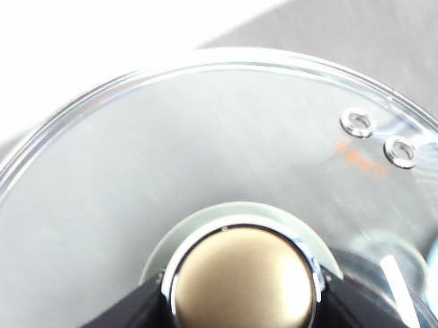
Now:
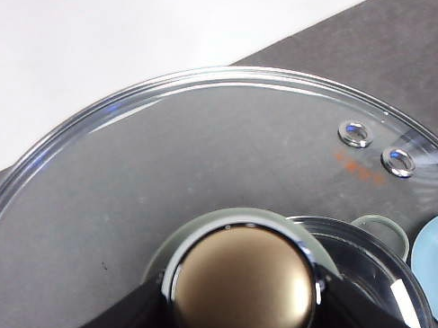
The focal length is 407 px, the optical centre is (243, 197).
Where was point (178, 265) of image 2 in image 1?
moved
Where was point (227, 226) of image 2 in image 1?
moved
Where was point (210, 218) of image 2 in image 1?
moved
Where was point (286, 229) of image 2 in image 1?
moved
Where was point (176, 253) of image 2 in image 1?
moved
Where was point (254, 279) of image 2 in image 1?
moved
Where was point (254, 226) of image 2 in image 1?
moved
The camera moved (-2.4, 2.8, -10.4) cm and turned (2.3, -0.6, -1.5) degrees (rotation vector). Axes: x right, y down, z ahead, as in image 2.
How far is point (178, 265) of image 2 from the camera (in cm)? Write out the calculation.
Match in image 1: it moved, so can't triangulate
Depth ≈ 10.8 cm
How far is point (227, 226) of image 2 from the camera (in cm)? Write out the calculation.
Match in image 1: it moved, so can't triangulate
Depth ≈ 11.0 cm
